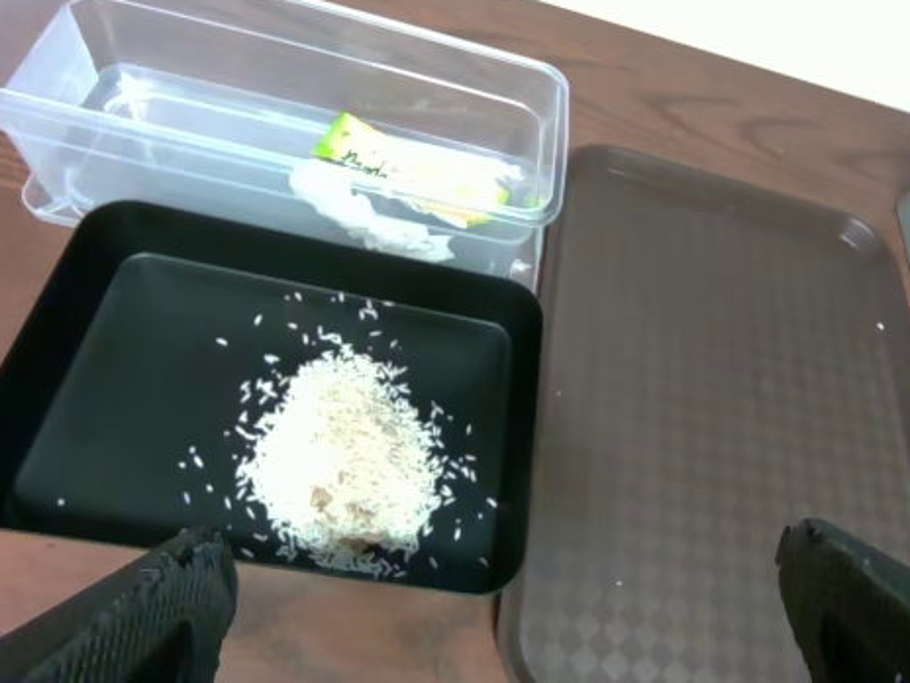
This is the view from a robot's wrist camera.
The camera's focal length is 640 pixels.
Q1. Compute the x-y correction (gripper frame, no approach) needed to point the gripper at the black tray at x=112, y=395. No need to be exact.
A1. The gripper should go 22 centimetres left and 11 centimetres down.

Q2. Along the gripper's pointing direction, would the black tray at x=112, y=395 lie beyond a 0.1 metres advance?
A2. yes

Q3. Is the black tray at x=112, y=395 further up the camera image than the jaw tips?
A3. Yes.

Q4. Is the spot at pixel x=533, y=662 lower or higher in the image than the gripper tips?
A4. The spot at pixel x=533, y=662 is lower in the image.

